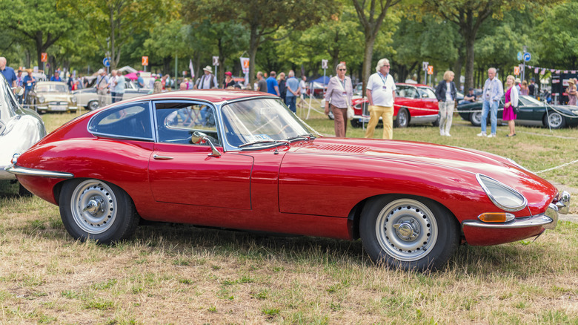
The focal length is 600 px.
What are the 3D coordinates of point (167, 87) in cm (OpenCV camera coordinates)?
(-963, -598, 4766)

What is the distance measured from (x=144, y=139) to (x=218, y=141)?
2.51 feet

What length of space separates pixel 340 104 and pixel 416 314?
8.51 meters

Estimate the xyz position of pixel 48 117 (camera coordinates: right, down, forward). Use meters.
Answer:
(-8.85, -1.65, 22.08)

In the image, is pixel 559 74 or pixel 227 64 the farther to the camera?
pixel 227 64

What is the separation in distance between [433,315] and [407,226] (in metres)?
0.87

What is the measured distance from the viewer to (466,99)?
23594mm

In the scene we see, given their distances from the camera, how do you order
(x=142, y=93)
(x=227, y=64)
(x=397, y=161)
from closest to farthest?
(x=397, y=161) < (x=142, y=93) < (x=227, y=64)

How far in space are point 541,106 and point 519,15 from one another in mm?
22069

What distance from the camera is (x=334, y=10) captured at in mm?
23219

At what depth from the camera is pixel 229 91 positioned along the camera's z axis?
5676 millimetres

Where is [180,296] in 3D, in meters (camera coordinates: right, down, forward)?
(-0.74, 0.91, 4.07)

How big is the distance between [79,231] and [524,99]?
17.7m

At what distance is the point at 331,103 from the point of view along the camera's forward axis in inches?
477

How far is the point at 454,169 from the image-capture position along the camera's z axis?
14.5 feet

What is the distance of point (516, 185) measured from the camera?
4.42 meters

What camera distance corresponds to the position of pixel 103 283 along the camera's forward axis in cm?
434

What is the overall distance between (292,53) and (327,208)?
47095 mm

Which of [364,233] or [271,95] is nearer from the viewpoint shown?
[364,233]

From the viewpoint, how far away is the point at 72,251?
16.9ft

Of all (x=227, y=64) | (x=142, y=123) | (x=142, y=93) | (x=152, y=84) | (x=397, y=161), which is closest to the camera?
(x=397, y=161)

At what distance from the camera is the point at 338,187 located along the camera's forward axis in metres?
4.50

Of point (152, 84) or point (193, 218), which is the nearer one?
point (193, 218)
